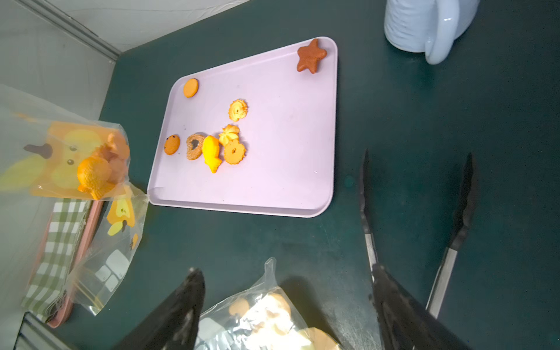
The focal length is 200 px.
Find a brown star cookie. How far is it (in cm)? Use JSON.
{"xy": [310, 56], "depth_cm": 31.9}
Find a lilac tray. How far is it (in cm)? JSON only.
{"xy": [287, 136], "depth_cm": 31.5}
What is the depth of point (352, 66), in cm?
30.1
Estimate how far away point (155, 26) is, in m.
0.56
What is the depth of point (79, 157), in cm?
26.9
